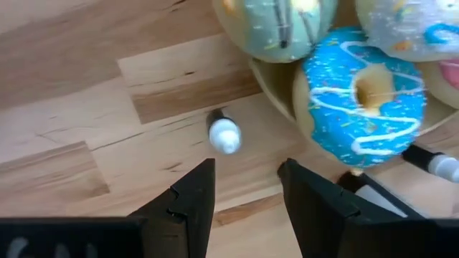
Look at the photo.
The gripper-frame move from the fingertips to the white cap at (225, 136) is 1.3 centimetres left, 0.9 centimetres up and 2.1 centimetres forward.
